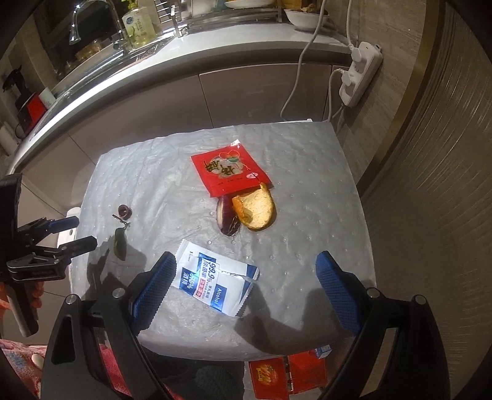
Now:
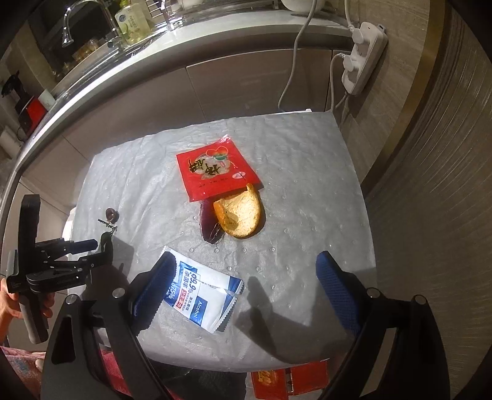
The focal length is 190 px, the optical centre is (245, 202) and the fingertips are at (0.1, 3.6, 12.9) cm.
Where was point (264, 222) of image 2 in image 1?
[275, 217]
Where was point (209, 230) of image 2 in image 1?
[228, 222]
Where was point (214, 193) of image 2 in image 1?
[232, 190]
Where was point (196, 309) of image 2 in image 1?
[216, 296]
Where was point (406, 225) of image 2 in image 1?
[398, 219]
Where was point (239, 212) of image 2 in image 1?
[253, 208]
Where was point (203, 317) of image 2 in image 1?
[224, 302]
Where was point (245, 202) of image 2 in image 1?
[258, 199]
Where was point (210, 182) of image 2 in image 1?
[227, 180]
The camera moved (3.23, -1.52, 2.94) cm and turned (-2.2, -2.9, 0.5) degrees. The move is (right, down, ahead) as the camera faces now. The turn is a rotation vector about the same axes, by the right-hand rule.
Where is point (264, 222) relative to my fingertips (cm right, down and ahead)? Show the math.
Same point in image 1: (275, 217)
Lens distortion: small
Without the rotation = (275, 217) rotated by (2.2, 2.9, -0.5) degrees = (285, 209)
Disparity in x = 285 - 264 = 21 px
Pixels from centre = 285 - 245 = 40 px
Depth = (focal length * move right - pixels from centre * move ahead) / disparity = (190 * 3.23 - 40 * 2.94) / 21 = (613.7 - 117.6) / 21 = 496.1 / 21 = 23.6 cm
Right of the camera = (x - centre x) * depth / focal length = (264 - 245) * 23.6 / 190 = 2.4 cm
Down from the camera = (y - centre y) * depth / focal length = (222 - 202) * 23.6 / 190 = 2.5 cm
From the fingertips = (right, down, depth) - fingertips = (2.4, 2.5, 23.6) - (0.1, 3.6, 12.9) = (2.3, -1.1, 10.7) cm
Between the fingers? no
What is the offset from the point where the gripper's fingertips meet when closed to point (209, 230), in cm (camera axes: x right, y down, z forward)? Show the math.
Same point in image 1: (228, 222)
Lens distortion: small
Without the rotation = (228, 222) rotated by (2.2, 2.9, -0.5) degrees = (238, 215)
Disparity in x = 238 - 209 = 29 px
Pixels from centre = 238 - 245 = -7 px
Depth = (focal length * move right - pixels from centre * move ahead) / disparity = (190 * 3.23 - (-7) * 2.94) / 29 = (613.7 - (-20.58)) / 29 = 634.28 / 29 = 21.9 cm
Right of the camera ≈ -4.3 cm
Down from the camera ≈ 3.2 cm
From the fingertips = (right, down, depth) - fingertips = (-4.3, 3.2, 21.9) - (0.1, 3.6, 12.9) = (-4.4, -0.4, 9.0) cm
Between the fingers? no
